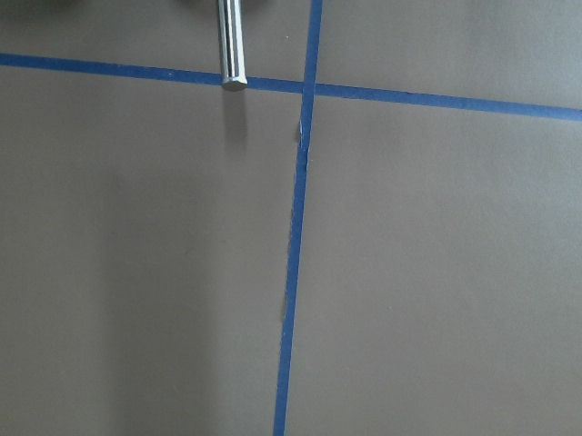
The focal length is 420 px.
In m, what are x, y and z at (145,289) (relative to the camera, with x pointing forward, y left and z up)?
(0.362, 0.126, -0.063)

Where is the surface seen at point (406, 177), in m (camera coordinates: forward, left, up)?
(0.372, -0.102, 0.035)

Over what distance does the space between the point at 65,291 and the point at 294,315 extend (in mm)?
196

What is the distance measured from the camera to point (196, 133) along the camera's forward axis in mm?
360

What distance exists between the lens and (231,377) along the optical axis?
1.214ft

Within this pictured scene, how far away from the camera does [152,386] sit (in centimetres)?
36.6

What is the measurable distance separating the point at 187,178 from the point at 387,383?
0.255 metres

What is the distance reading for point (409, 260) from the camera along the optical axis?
37.5 cm

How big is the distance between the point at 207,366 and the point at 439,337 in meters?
0.209

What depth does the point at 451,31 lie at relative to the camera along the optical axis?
1.214 ft

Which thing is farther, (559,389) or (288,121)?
(559,389)

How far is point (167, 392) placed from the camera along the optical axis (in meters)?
0.367

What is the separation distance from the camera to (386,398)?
0.379 meters

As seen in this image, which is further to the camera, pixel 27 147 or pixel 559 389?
pixel 559 389

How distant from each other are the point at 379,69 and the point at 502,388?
1.018 feet

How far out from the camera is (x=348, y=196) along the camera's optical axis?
1.214 feet

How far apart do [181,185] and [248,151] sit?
6.5 cm

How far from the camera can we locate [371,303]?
1.230 feet

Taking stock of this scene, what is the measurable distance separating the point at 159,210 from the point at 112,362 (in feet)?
0.455

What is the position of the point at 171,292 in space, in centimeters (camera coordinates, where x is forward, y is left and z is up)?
(36.4, 10.4, -6.6)
